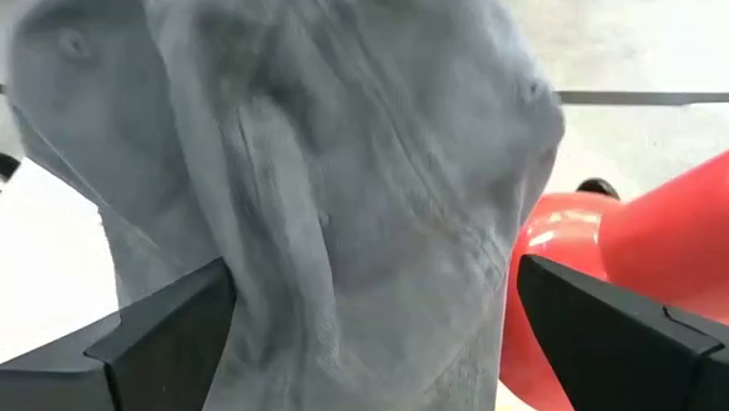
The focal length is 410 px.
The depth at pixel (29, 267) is 25.0 cm.
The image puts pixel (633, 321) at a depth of 7.3 cm.
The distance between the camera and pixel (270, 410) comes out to 11.5 cm.
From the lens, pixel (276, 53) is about 10.1 cm away.
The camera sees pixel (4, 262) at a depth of 25.2 cm.
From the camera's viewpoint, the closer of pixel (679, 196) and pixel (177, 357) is pixel (177, 357).
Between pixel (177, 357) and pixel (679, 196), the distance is 17.3 cm.
